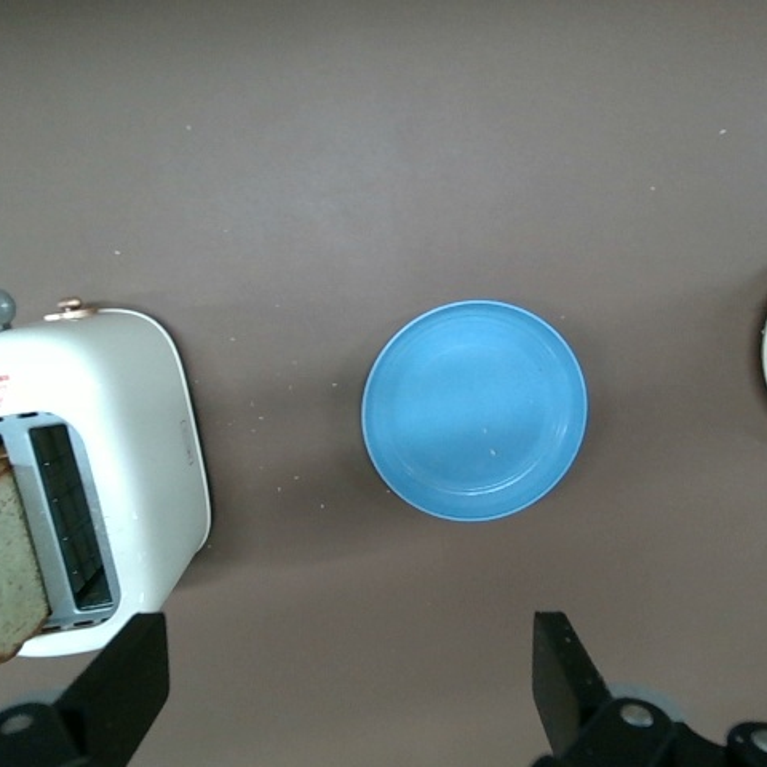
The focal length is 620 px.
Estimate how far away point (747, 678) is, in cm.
63.0
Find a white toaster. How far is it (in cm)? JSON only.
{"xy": [79, 390], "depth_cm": 38.5}
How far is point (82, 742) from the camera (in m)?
0.11
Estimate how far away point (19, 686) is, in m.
0.59
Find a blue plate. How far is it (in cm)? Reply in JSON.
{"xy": [473, 403], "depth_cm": 55.6}
